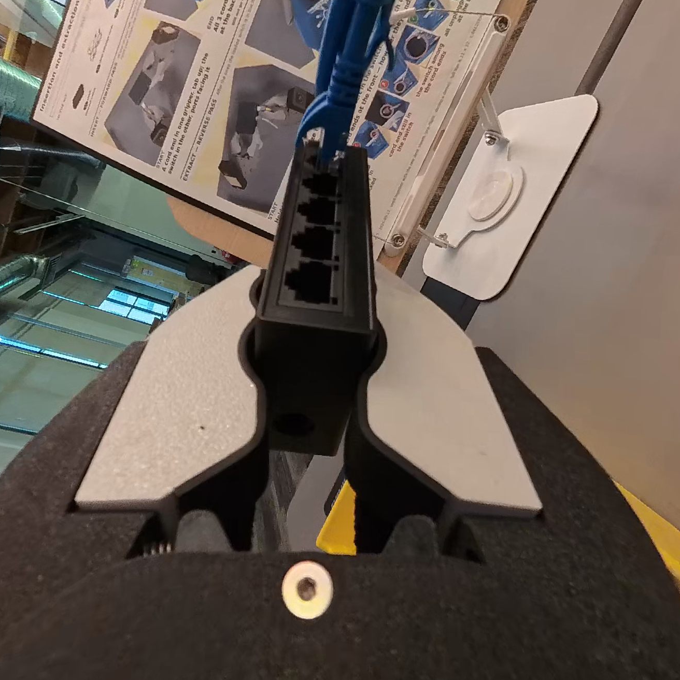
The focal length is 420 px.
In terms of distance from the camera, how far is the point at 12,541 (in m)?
0.057

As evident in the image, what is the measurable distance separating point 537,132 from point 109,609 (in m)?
0.535

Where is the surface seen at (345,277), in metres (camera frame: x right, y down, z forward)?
(0.001, -0.015, 0.092)

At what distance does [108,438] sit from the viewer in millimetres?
71

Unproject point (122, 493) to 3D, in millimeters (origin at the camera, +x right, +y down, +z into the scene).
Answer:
(-33, 22, 64)

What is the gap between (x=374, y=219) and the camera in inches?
14.74

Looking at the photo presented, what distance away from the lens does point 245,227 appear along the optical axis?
1.257 feet

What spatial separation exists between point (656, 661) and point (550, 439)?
3.0 cm

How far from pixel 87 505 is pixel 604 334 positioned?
0.364 metres

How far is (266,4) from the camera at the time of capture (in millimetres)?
333

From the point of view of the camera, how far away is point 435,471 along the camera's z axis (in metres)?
0.071

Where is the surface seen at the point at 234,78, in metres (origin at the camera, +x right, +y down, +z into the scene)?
(-0.098, -0.240, 0.349)

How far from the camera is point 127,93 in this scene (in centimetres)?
37.2

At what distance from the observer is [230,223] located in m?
0.384

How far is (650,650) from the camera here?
0.055 m
